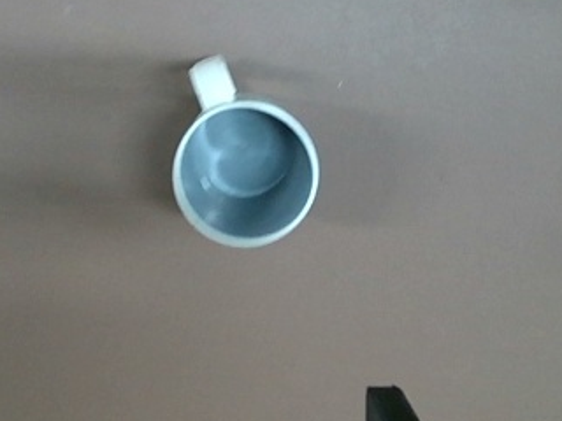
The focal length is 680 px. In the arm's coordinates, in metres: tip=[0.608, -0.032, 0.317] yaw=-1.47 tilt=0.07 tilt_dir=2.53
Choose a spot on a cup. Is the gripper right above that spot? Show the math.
Cup: pixel (246, 158)
Spot straight below the gripper: (214, 162)
Offset right in the image ≈ 0.021 m
Offset up in the image ≈ 0.003 m
Image right, in the arm's axes = (cos(yaw), sin(yaw)) = (cos(-1.47), sin(-1.47)) = (0.101, -0.995)
Image up, in the arm's axes = (-sin(yaw), cos(yaw)) = (0.995, 0.101)
Move = offset right × image right + offset up × image up = 0.021 × (0.101, -0.995) + 0.003 × (0.995, 0.101) = (0.005, -0.021) m
Goal = tip + move = (0.608, -0.032) + (0.005, -0.021) = (0.613, -0.053) m
Length of the move = √(0.005² + (-0.021)²) = 0.022 m
Lined up (within 0.02 m)? 0.022 ≥ 0.02, so no
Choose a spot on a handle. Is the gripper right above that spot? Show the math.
Handle: pixel (211, 78)
Spot straight below the gripper: (214, 162)
Offset right in the image ≈ -0.001 m
Offset up in the image ≈ 0.058 m
Image right, in the arm's axes = (cos(yaw), sin(yaw)) = (cos(-1.47), sin(-1.47)) = (0.101, -0.995)
Image up, in the arm's axes = (-sin(yaw), cos(yaw)) = (0.995, 0.101)
Move = offset right × image right + offset up × image up = -0.001 × (0.101, -0.995) + 0.058 × (0.995, 0.101) = (0.058, 0.007) m
Goal = tip + move = (0.608, -0.032) + (0.058, 0.007) = (0.666, -0.025) m
Length of the move = √(0.058² + 0.007²) = 0.058 m
Lined up (within 0.02 m)? 0.058 ≥ 0.02, so no
